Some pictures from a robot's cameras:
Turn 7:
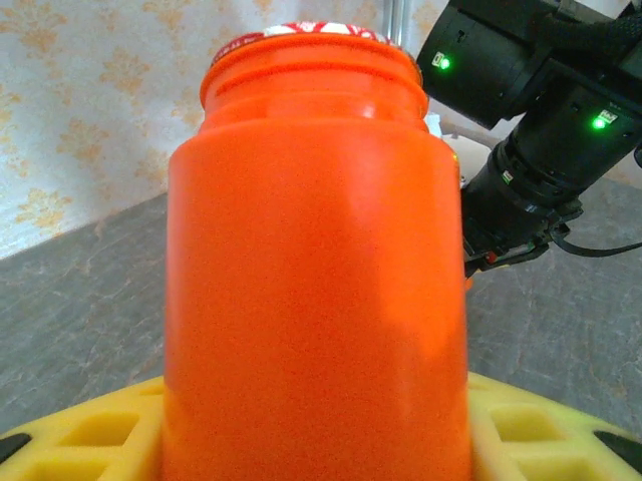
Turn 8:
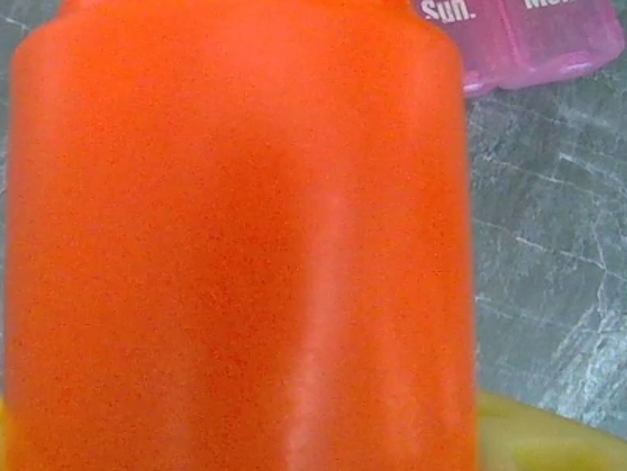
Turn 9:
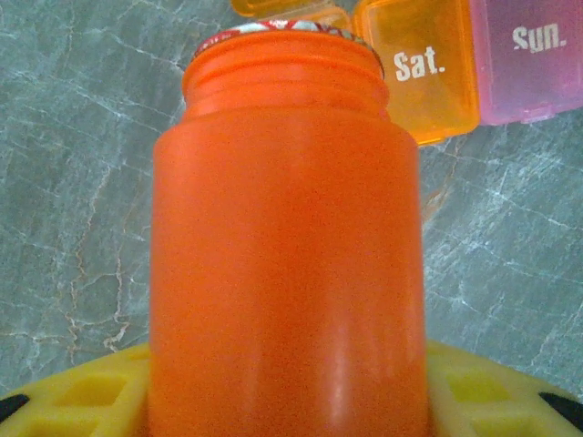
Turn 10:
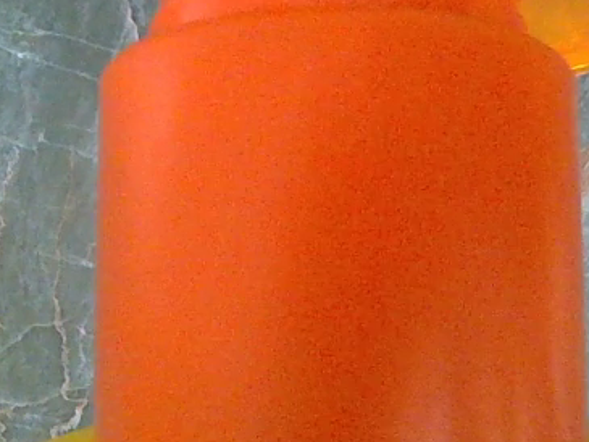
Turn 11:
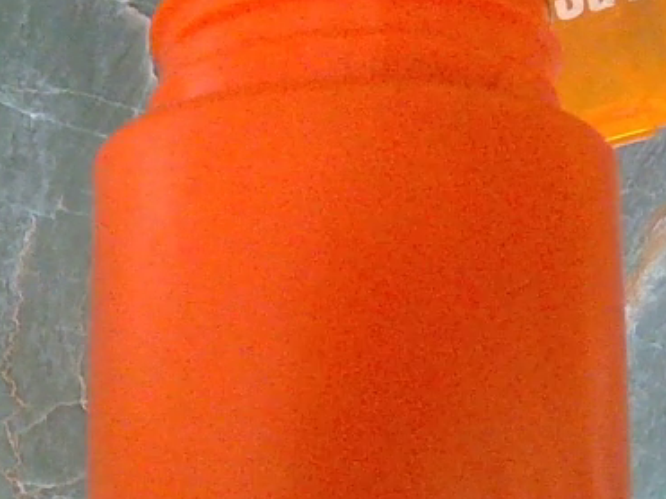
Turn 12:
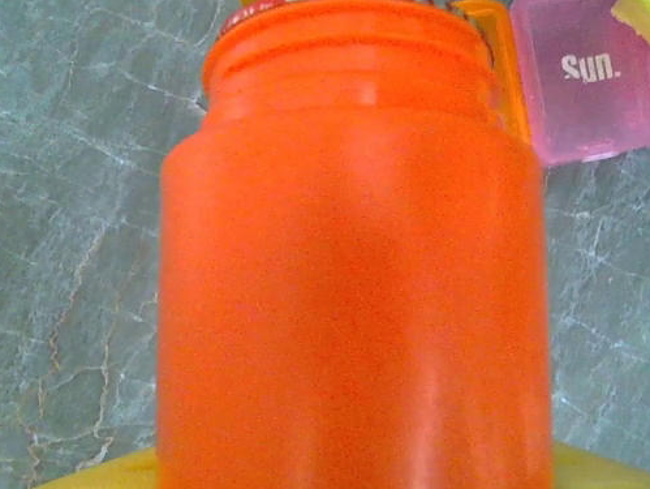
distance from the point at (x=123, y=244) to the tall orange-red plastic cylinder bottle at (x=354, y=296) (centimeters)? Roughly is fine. About 11 cm.
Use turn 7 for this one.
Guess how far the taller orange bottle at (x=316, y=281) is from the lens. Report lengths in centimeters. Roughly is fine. About 5 cm.
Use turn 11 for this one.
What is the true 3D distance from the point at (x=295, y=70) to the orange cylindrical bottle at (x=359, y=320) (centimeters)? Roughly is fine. About 2 cm.
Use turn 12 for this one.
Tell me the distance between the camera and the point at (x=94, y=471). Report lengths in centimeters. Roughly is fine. About 7 cm.
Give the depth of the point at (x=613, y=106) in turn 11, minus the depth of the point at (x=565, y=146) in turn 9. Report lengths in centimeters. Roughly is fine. -2 cm.
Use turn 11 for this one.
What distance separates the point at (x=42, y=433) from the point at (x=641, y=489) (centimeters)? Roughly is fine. About 12 cm.
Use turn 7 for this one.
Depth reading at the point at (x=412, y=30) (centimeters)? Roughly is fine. About 71 cm.
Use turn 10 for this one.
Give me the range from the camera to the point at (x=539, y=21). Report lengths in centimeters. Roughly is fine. About 9 cm.
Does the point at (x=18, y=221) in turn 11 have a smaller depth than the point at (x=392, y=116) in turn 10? No.
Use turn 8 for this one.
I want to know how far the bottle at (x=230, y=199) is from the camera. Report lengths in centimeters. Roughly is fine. About 5 cm.
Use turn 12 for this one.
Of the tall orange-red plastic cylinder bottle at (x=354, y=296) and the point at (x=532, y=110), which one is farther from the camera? The point at (x=532, y=110).
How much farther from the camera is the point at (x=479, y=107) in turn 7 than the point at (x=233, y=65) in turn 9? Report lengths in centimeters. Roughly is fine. 16 cm.
